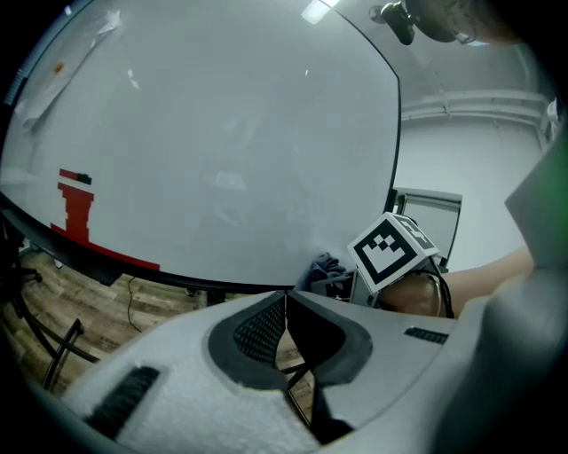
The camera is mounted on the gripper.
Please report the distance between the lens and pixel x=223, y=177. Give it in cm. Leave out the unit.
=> 16.6
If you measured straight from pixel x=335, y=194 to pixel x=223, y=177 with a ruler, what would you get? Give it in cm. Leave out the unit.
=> 20.9
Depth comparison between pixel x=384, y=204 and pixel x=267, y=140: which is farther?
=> pixel x=384, y=204
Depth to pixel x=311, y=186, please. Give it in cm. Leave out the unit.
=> 22.9
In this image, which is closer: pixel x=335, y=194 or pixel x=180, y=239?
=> pixel x=180, y=239
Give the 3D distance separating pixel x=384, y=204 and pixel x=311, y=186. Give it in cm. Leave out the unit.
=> 29.0
